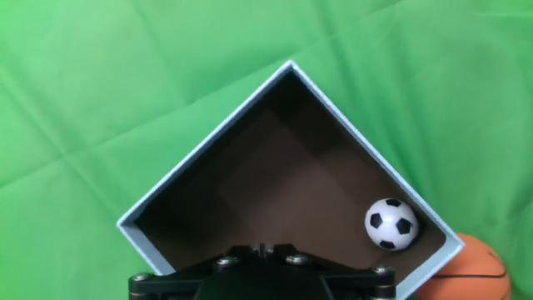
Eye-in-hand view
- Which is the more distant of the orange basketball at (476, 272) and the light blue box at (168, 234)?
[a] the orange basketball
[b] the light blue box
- [b]
